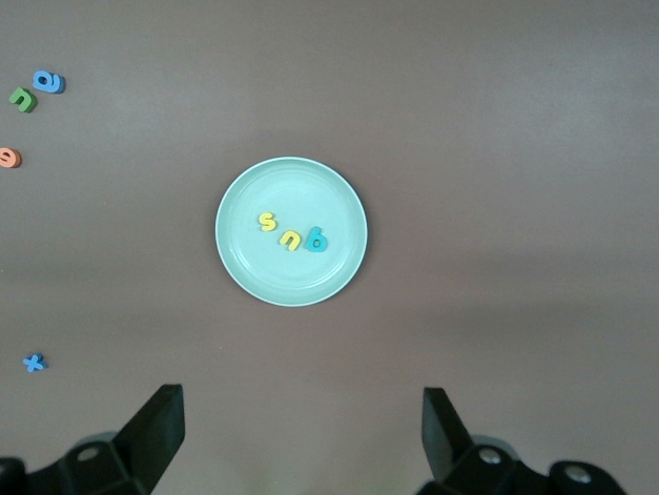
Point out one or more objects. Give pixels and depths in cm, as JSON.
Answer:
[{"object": "green plate", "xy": [291, 184], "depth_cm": 54.1}]

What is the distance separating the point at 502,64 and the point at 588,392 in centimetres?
48.8

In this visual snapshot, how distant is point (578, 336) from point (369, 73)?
47.4 cm

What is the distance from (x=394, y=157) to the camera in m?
0.537

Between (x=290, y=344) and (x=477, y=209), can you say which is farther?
(x=290, y=344)

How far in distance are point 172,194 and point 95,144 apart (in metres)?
0.121

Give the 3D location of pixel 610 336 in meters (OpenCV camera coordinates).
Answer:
(0.407, 0.130, 0.580)

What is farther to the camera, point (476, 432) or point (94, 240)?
point (476, 432)

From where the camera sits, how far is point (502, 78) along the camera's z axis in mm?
515

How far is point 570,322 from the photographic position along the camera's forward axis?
0.577m

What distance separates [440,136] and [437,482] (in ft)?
1.632

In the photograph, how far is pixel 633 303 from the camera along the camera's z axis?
0.570m

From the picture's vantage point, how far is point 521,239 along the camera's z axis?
555mm

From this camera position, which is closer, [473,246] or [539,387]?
[473,246]

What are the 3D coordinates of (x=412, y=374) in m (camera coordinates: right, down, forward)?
(0.123, 0.188, 0.599)

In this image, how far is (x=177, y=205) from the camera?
0.556m

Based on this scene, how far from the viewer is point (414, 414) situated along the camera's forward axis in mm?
612

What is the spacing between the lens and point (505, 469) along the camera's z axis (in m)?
0.099
